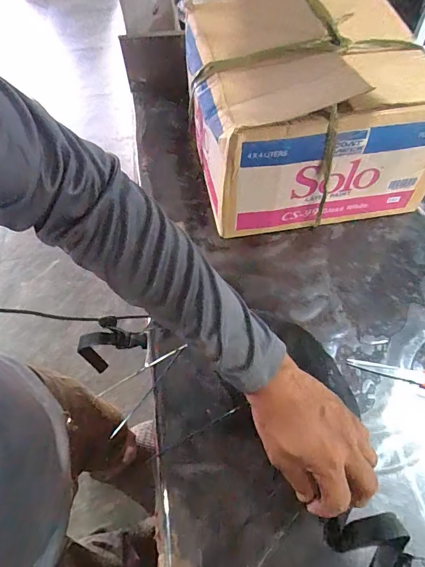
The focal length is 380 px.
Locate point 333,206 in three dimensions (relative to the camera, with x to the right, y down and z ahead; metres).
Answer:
(0.203, -0.130, 0.632)

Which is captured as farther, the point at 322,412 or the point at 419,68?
the point at 419,68

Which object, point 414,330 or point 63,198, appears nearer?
point 63,198

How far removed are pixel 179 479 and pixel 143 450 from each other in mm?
853

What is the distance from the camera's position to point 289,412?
34.6cm

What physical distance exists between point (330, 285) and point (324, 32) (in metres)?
0.39

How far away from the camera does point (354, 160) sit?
0.55 meters

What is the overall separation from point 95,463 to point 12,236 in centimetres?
118.0

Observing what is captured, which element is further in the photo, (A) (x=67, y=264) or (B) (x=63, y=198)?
(A) (x=67, y=264)

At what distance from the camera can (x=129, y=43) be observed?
86.2 cm

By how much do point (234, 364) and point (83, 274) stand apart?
57.29 inches

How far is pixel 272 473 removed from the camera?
1.530 ft

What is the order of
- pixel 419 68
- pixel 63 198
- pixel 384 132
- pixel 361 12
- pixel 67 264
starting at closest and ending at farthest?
1. pixel 63 198
2. pixel 384 132
3. pixel 419 68
4. pixel 361 12
5. pixel 67 264

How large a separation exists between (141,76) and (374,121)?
23.66 inches

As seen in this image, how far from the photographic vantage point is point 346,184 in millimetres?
592

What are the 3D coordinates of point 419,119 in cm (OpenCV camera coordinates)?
(28.3, -22.4, 51.0)

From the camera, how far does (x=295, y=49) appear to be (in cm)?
56.4

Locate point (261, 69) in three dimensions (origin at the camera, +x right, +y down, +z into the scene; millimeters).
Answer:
(76, -329, 574)

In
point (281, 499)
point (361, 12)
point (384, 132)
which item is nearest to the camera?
point (281, 499)

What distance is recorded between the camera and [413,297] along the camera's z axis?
59.6 cm

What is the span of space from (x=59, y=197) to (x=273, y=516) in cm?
40.9

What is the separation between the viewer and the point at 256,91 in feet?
1.79

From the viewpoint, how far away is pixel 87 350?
2.239ft
